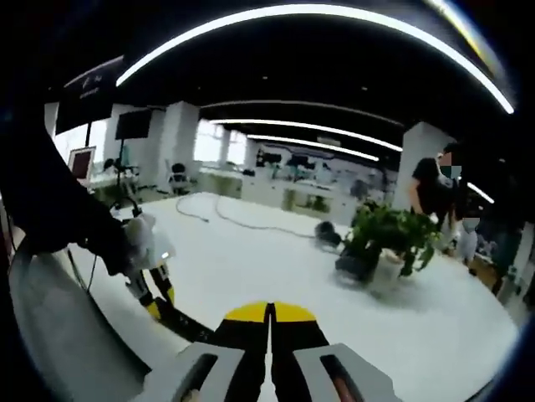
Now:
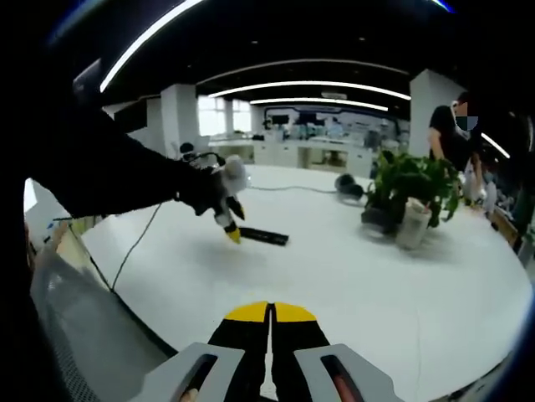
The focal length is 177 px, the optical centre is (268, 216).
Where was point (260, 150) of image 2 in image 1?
[248, 185]
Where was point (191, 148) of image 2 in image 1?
[183, 170]
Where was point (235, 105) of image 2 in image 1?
[233, 135]
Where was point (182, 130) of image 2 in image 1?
[178, 149]
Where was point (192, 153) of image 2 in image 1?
[183, 175]
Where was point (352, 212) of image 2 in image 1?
[327, 258]
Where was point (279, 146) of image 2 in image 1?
[267, 184]
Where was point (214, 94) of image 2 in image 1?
[216, 120]
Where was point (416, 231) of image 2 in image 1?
[388, 280]
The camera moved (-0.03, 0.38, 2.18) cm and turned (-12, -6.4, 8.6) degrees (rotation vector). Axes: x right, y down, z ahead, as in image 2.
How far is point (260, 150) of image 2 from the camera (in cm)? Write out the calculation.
In image 1: (248, 185)
Lens distortion: small
Without the rotation = (248, 185) rotated by (12, 6.4, -8.6) degrees = (260, 147)
Parallax in y = 147 - 150 = -3 px, too small to triangulate
Depth by eye ≈ 297.8 cm
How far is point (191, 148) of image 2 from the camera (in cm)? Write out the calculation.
In image 1: (183, 170)
Lens distortion: too large to triangulate
Depth by eye ≈ 328.6 cm
